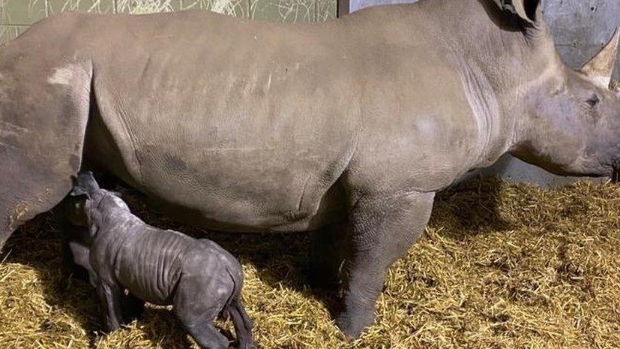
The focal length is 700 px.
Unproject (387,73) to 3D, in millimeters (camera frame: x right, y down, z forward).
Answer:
(355, -461, 3178)

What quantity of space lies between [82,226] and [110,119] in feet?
2.50

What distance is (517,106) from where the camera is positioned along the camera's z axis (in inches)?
134

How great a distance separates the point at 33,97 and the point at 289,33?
119cm

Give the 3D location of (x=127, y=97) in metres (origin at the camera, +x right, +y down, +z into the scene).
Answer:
(-0.81, -0.34, 3.07)

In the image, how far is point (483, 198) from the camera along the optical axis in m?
5.35

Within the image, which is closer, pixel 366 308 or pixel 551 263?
pixel 366 308

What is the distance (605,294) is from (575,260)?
1.14 feet

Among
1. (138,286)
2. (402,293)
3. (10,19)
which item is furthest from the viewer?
(10,19)

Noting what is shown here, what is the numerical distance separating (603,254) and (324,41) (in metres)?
2.25

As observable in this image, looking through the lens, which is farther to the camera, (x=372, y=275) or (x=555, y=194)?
(x=555, y=194)

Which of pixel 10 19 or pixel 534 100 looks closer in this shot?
pixel 534 100

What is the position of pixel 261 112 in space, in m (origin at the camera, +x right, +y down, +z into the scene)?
(-0.22, -0.28, 3.09)

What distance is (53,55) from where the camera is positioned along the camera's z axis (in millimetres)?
3058

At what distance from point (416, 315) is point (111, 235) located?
1.54 meters

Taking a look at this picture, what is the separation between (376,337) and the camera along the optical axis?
10.8 feet

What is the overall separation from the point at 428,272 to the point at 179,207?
1486 millimetres

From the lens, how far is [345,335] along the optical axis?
336 centimetres

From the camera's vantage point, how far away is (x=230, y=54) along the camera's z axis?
10.4ft

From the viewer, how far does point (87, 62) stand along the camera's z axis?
307 cm

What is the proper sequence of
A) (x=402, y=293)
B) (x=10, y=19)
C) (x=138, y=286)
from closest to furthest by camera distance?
1. (x=138, y=286)
2. (x=402, y=293)
3. (x=10, y=19)

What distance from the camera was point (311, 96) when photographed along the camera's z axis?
10.2 ft

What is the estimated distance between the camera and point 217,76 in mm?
3114
